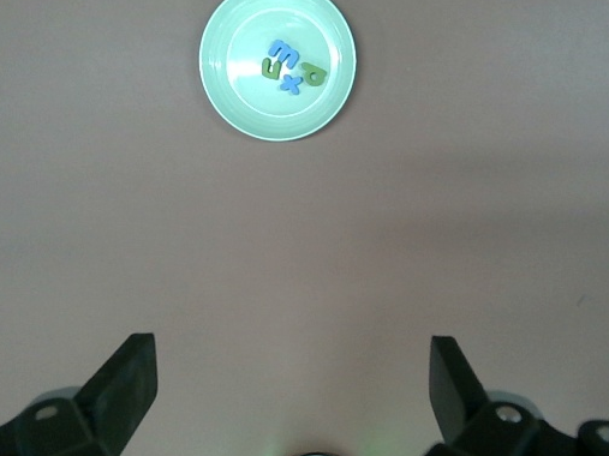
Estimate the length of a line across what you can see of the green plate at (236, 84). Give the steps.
Physical size ≈ 20.0 cm
Edges: (199, 60), (356, 60)
Size in pixels = 356 - 199 = 157 px
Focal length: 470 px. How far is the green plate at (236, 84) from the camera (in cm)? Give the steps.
Distance from the camera = focal length × physical size / size in pixels = 470 × 20.0 / 157 = 59.9 cm
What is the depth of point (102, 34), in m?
0.614
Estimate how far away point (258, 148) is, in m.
0.633
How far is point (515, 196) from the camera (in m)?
0.634
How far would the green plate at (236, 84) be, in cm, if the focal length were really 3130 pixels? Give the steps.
Distance from the camera = focal length × physical size / size in pixels = 3130 × 20.0 / 157 = 398.7 cm
